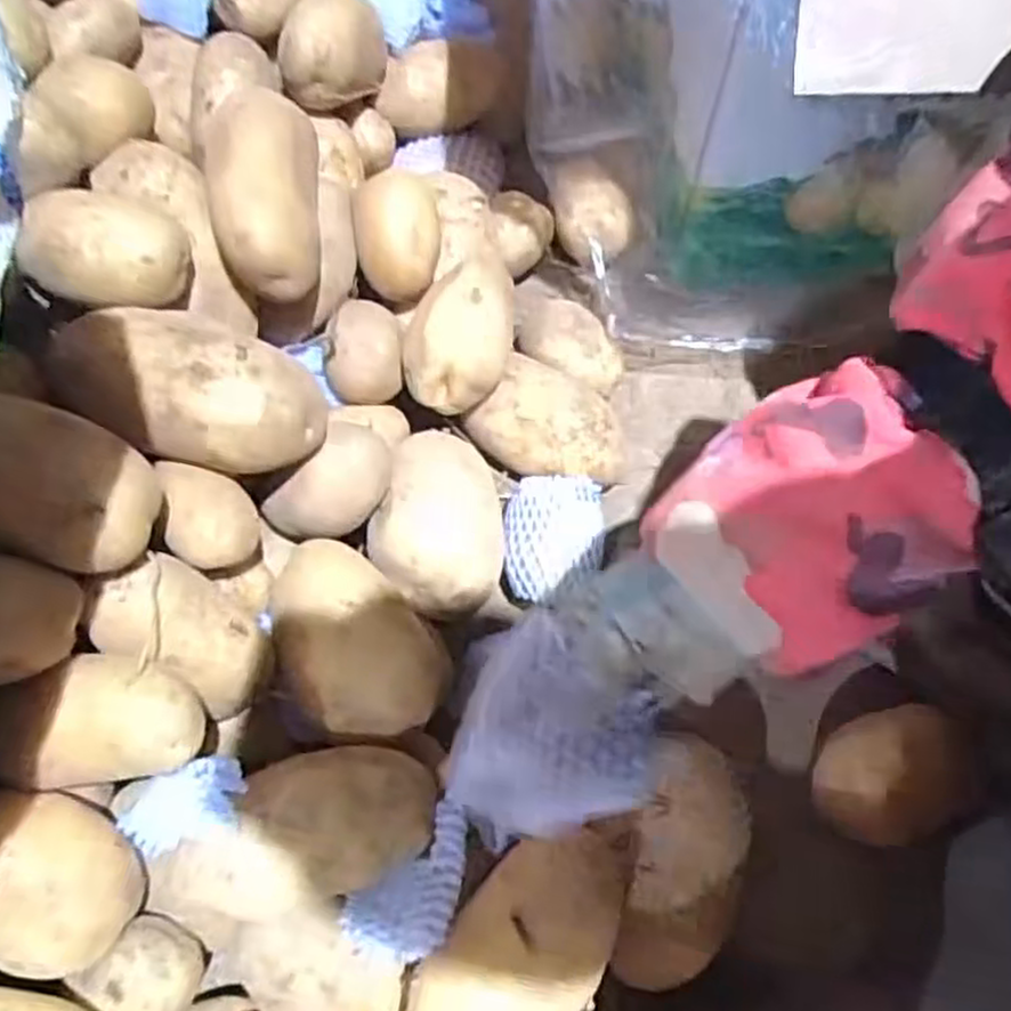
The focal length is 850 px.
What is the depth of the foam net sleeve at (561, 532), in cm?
58.6
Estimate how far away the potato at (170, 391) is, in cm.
47.1
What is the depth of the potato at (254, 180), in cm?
52.6
